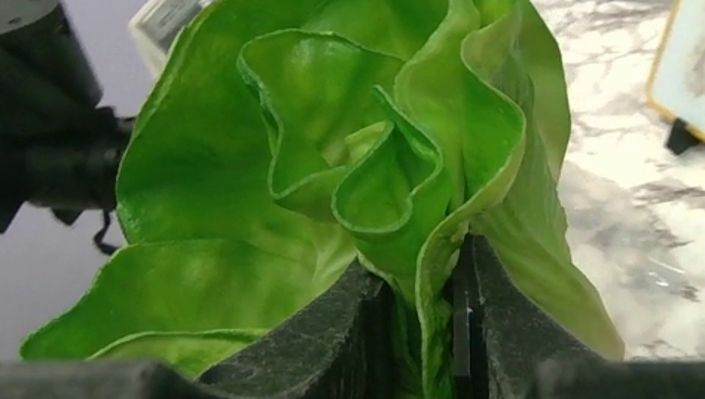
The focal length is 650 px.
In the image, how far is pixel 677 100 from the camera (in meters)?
0.561

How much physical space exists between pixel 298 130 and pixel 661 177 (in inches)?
20.55

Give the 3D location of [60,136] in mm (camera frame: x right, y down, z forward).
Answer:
(-159, -36, 385)

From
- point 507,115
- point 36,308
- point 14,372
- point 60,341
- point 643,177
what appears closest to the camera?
point 14,372

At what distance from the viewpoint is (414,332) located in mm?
110

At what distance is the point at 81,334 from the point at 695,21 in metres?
0.571

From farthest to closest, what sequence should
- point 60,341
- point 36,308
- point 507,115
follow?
point 36,308 > point 60,341 > point 507,115

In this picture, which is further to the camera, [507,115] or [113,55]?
[113,55]

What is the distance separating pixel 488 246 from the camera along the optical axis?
12.4cm

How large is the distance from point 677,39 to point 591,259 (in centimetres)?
22.4

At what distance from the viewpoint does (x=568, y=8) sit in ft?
2.763

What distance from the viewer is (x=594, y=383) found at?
0.106 feet

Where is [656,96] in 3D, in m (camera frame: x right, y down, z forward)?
(0.297, -0.101, 0.588)

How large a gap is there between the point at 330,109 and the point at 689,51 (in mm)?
528

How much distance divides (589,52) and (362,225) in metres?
0.725

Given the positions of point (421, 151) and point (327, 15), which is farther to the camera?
point (327, 15)

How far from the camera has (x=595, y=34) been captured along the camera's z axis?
76.7 centimetres

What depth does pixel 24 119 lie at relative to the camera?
0.372m

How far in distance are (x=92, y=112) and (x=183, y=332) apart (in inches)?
10.72

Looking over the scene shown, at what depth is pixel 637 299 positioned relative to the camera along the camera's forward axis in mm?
505

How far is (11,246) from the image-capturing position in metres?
0.823

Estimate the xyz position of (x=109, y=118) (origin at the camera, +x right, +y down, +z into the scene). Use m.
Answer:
(-0.136, -0.047, 0.391)

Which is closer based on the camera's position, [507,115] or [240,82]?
[507,115]
